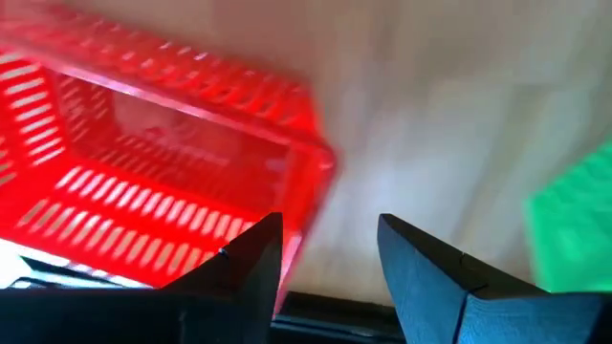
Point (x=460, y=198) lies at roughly 16.0 cm from the camera.
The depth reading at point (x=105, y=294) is 3.4 cm.
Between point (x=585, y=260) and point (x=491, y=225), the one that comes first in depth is point (x=585, y=260).
